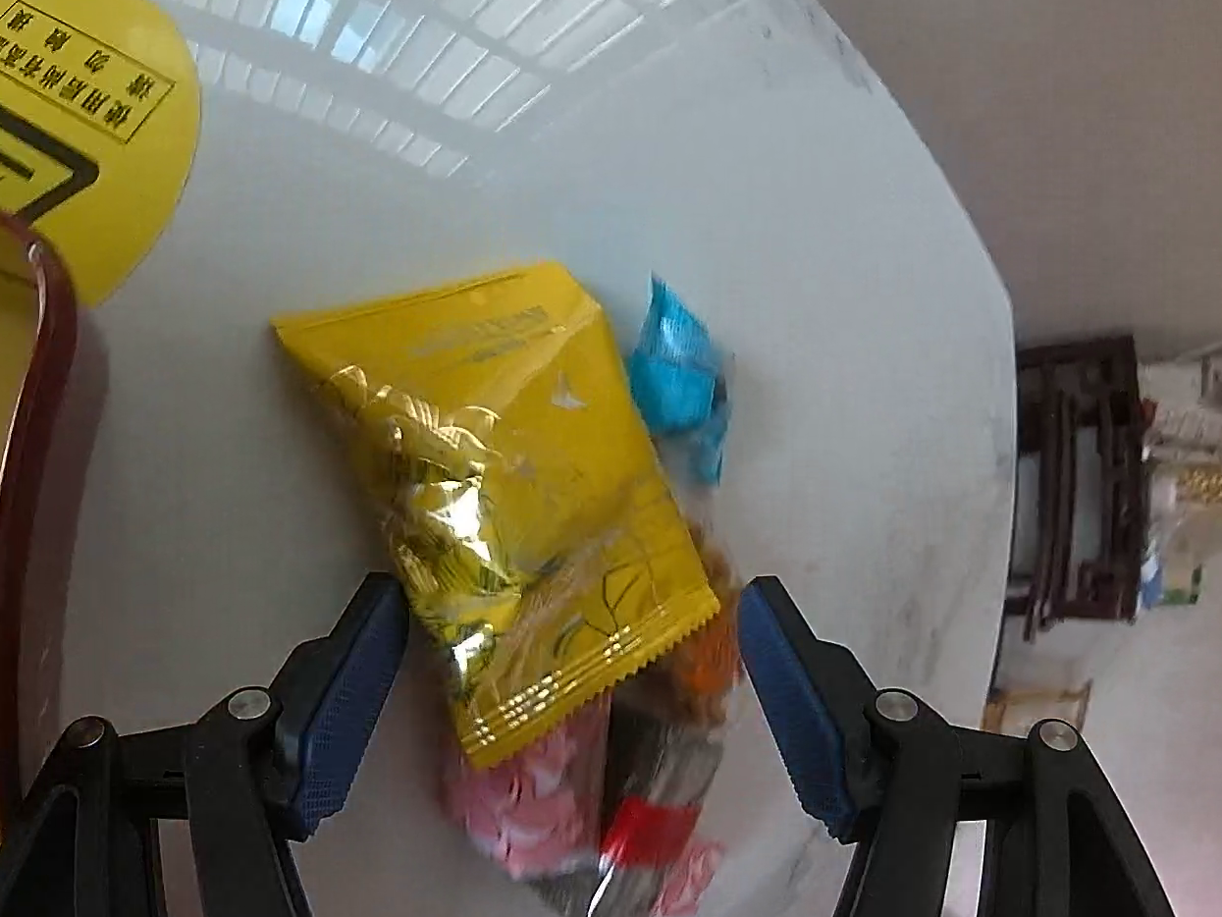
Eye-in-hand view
[request] For the pink packet seen at x=498, y=811, the stationary target, which direction must the orange packet seen at x=711, y=662 be moved horizontally in the image?
[reply] Left.
[request] Which direction on screen, down or up, brings the blue packet seen at x=675, y=369 to the pink packet seen at x=498, y=811?
[reply] Down.
[request] Relative to the yellow bag seen at x=527, y=447, how far left/right, up/down and forward/back is the pink packet seen at x=498, y=811, using the camera's directions? Roughly is fine.
[reply] Left: 7 mm, then down: 76 mm, then back: 13 mm.
[request] Could you work out how the blue packet seen at x=675, y=369 must move to reach the dark packet seen at x=655, y=782, in terms of the camera's left/right, up/down and forward/back? Roughly is fine.
[reply] Left: 7 mm, then down: 99 mm, then back: 29 mm.
[request] Which vertical direction in the image is the orange packet seen at x=711, y=662 from the pink packet seen at x=498, y=811? Answer up or down.
[reply] Up.
[request] Does moving the pink packet seen at x=498, y=811 to where the orange packet seen at x=711, y=662 is mean moving it farther from the camera or closer to the camera?
[reply] Farther.
